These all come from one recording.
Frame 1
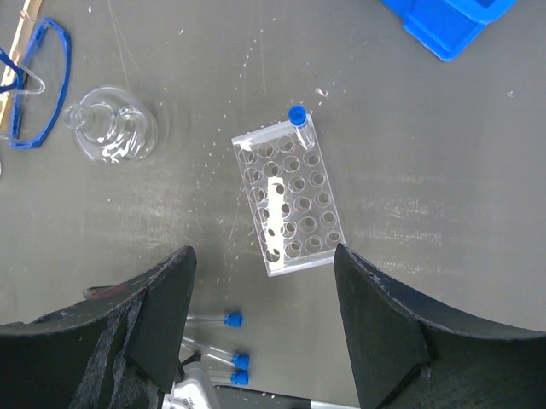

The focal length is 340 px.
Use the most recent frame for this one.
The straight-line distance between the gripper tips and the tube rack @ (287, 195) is 7.4 in.
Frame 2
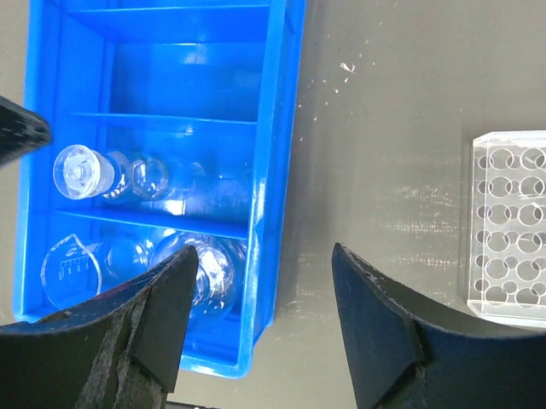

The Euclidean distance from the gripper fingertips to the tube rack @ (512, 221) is 8.5 in.
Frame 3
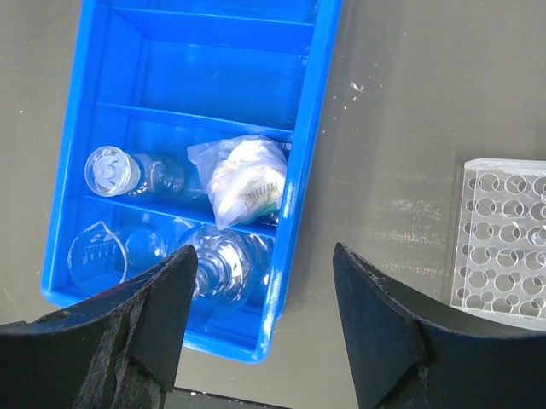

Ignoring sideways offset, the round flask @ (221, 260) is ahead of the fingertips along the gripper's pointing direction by 2.4 in.
